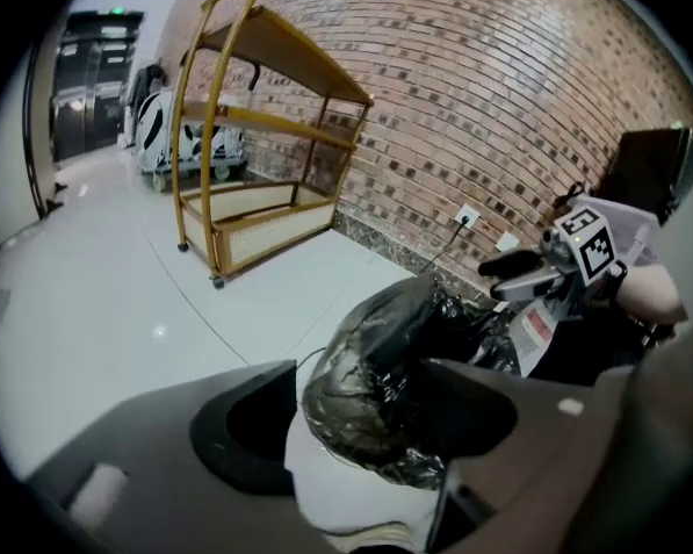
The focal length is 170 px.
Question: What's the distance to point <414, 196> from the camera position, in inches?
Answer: 29.8

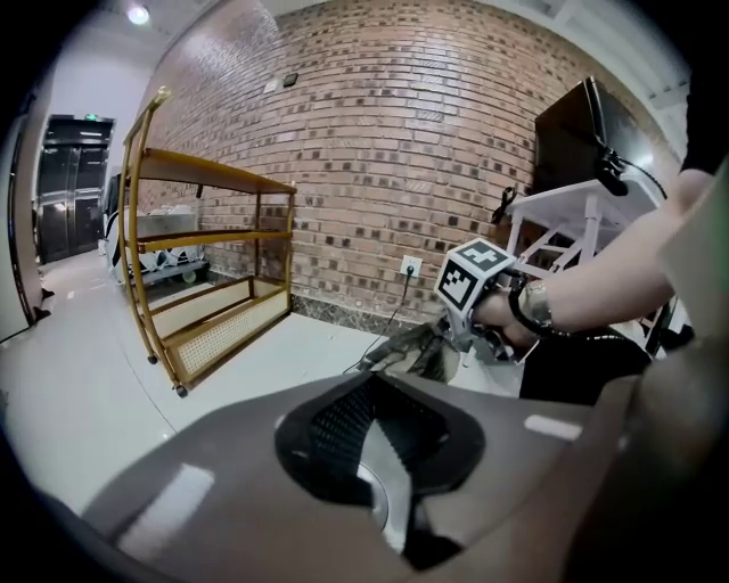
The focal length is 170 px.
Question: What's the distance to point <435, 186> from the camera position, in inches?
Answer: 26.4

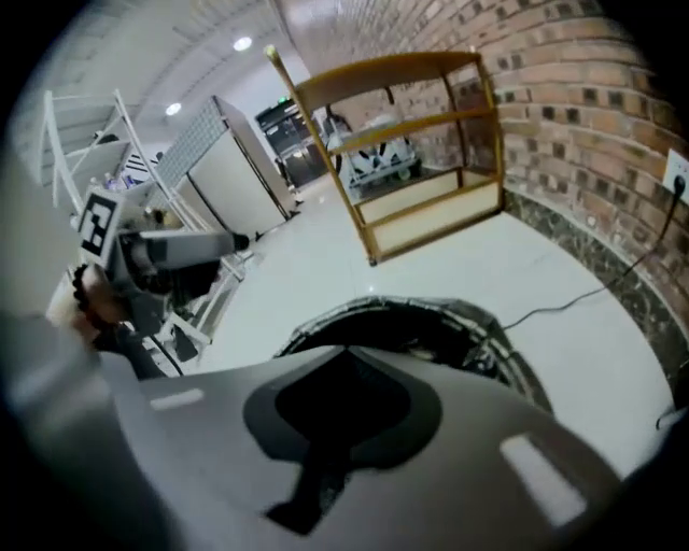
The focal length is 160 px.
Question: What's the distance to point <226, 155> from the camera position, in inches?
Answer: 54.3

